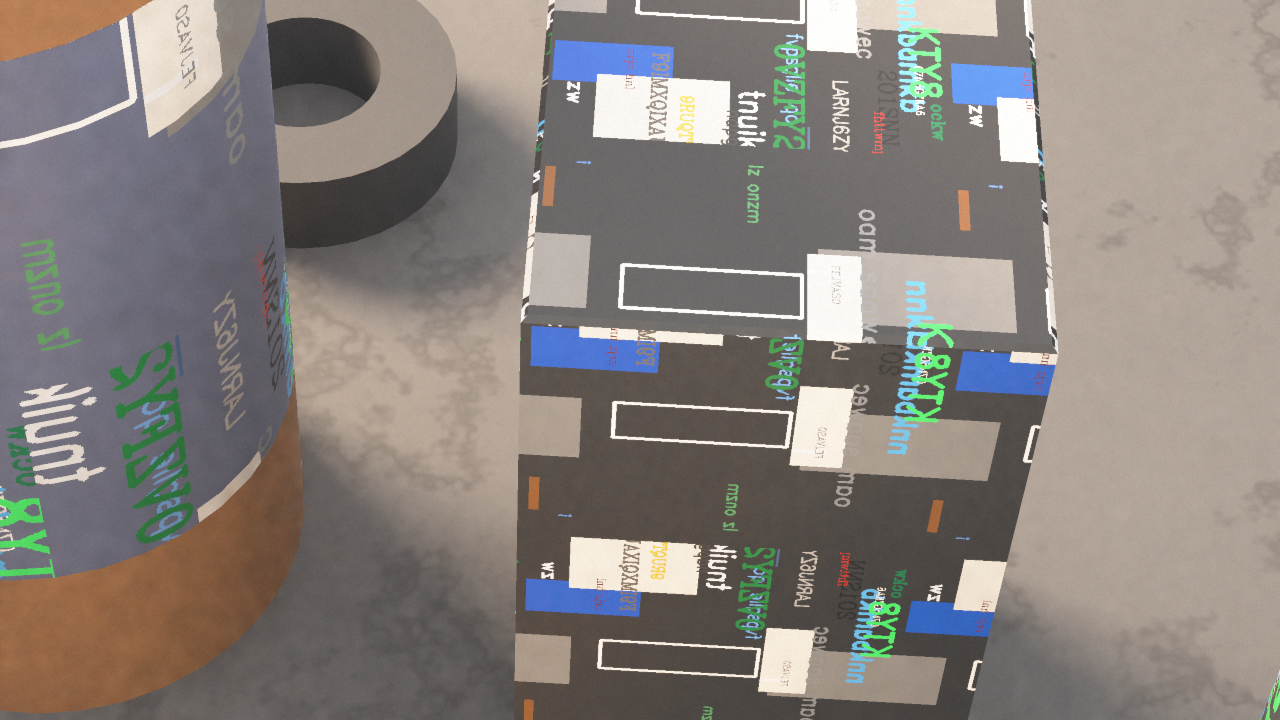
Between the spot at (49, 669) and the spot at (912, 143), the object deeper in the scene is the spot at (49, 669).
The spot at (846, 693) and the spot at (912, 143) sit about 0.083 m from each other.
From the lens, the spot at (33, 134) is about 0.377 m away.
